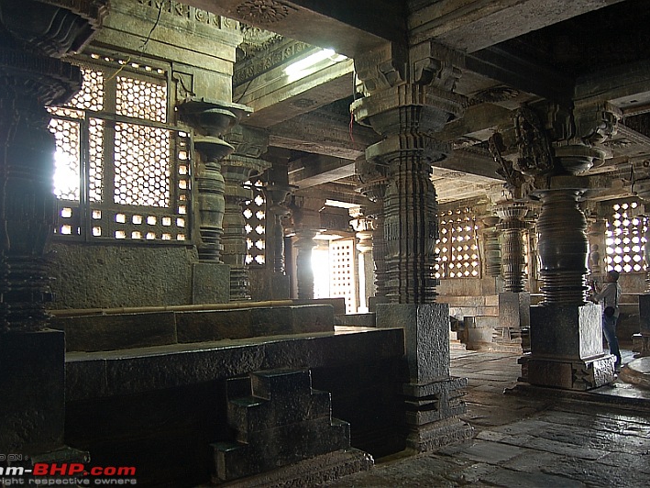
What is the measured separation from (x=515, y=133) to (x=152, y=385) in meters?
6.15

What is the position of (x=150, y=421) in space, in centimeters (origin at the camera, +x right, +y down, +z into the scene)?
(-125, 128, 406)

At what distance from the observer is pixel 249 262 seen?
11603 millimetres

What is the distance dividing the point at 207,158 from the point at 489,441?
4657 mm

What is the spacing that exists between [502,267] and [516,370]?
18.5ft

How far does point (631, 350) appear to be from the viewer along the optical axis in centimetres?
1289

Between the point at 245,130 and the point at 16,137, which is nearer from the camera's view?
the point at 16,137

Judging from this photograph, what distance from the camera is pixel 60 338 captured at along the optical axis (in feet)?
11.0

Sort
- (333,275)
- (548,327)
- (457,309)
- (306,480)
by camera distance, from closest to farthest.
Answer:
(306,480), (548,327), (457,309), (333,275)

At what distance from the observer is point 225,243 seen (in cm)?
895

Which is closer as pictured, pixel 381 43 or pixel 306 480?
pixel 306 480

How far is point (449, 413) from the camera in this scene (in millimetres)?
5842

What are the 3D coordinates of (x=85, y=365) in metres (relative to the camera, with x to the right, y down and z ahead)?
(-1.53, 0.77, 3.60)

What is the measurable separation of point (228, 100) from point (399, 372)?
4.08 meters

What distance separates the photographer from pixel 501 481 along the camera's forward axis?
4470mm

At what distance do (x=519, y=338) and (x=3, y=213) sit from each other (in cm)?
1253

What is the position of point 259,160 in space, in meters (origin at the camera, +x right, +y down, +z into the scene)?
(-1.06, -1.37, 9.19)

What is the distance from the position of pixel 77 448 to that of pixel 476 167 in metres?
10.3

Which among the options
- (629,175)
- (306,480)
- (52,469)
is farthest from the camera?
(629,175)

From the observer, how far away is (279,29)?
5.28 m

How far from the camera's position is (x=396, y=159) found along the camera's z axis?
19.8 feet

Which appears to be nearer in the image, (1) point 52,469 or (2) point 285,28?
(1) point 52,469

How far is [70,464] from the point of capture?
3.25 metres
